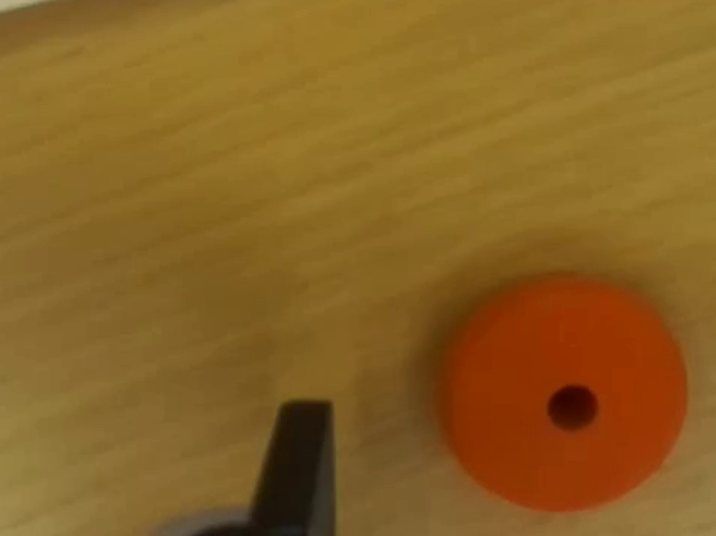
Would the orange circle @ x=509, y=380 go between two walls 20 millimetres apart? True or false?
False.
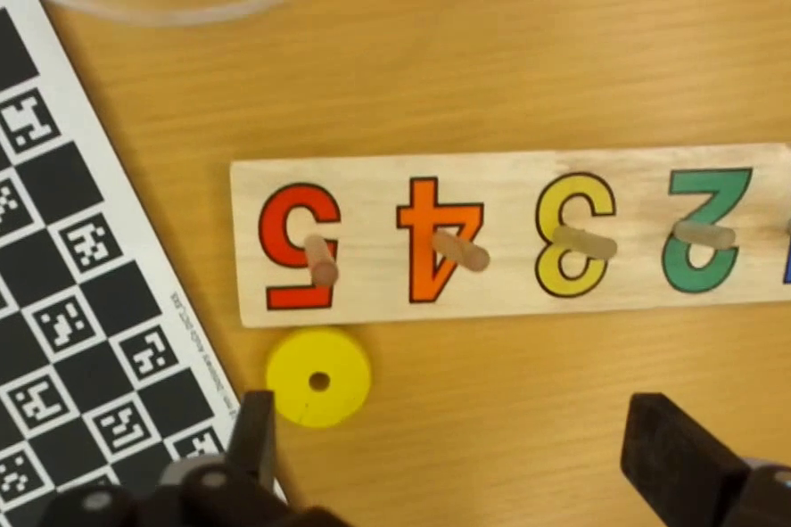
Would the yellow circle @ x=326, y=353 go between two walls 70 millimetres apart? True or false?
True.
